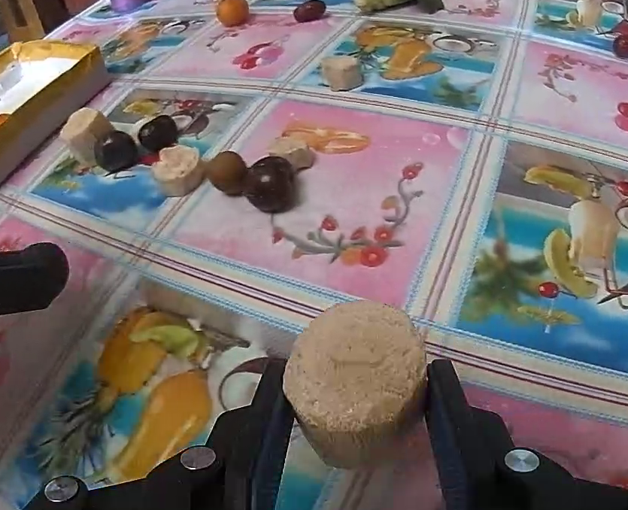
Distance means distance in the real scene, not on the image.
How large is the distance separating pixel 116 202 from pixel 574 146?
0.879 feet

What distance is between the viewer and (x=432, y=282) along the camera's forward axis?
0.19 m

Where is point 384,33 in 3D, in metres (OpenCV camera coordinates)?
(0.055, -0.183, 0.347)

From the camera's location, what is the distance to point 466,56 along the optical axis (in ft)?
1.01

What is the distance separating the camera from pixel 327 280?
0.646ft

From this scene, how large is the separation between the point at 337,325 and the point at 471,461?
0.04 m

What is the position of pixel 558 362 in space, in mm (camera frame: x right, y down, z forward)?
(92, 41, 154)

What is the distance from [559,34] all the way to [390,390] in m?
0.37

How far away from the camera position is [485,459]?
76mm

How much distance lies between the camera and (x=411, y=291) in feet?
0.61

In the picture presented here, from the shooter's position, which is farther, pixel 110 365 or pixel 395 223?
pixel 395 223

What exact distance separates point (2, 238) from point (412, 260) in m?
0.26

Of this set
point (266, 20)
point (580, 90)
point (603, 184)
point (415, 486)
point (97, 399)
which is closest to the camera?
point (415, 486)

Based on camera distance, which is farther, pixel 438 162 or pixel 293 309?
pixel 438 162

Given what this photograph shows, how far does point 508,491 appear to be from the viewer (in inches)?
2.69

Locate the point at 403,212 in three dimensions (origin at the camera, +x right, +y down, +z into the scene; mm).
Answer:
(42, -20, 215)

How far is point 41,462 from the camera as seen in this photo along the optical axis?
0.16m

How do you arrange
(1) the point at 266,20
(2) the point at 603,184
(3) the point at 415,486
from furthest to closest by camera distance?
(1) the point at 266,20 > (2) the point at 603,184 > (3) the point at 415,486

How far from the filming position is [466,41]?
32.3 cm

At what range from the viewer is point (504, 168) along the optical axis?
0.736 feet

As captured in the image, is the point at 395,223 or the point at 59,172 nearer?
the point at 395,223

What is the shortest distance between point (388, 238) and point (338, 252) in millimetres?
23

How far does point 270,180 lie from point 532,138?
0.491ft
